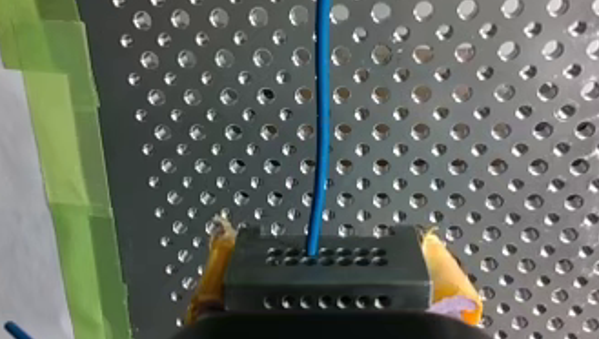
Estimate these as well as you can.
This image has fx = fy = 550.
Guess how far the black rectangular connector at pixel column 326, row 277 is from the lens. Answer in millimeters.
106 mm
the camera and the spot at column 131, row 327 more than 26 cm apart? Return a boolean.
True
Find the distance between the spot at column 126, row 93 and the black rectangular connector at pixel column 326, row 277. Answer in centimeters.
22.6 cm
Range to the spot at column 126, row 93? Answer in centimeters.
30.0 cm
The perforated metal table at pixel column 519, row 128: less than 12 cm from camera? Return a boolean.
False
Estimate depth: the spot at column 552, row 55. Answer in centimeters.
26.1 cm
